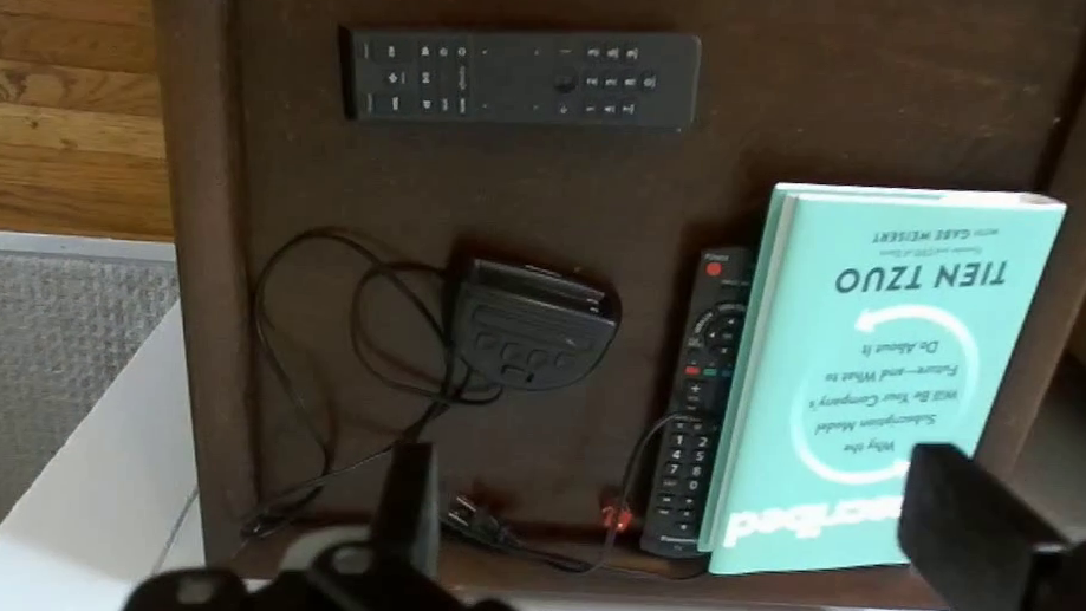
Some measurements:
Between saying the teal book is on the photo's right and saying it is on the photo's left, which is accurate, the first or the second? The first
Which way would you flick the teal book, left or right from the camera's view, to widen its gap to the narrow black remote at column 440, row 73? Right
